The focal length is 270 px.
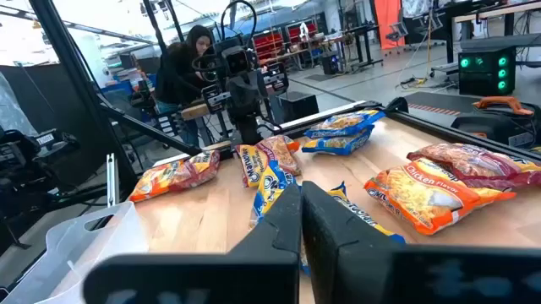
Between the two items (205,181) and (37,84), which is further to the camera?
(37,84)

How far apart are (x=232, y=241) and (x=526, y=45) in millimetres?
3407

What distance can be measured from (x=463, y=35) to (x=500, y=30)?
361mm

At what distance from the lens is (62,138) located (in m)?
0.782

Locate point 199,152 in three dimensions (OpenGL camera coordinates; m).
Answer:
(-0.190, 0.002, -0.743)

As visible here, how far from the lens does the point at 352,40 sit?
16.959 feet

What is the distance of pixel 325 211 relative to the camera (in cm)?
7.9

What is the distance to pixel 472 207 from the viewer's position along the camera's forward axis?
30.5 centimetres

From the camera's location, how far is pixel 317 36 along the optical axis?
5.021 m

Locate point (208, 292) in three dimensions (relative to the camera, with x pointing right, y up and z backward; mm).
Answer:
(-9, -19, -38)

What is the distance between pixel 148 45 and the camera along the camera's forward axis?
4.311 metres

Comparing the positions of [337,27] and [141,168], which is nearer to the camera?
[141,168]

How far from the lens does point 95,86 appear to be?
684 millimetres

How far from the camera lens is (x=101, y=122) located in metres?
0.691

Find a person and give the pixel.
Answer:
[188, 62]

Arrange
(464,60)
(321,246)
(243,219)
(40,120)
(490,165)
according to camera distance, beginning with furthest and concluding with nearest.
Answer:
(40,120) > (464,60) > (243,219) > (490,165) > (321,246)

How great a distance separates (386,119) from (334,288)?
704 mm

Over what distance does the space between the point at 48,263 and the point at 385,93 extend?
358.9cm
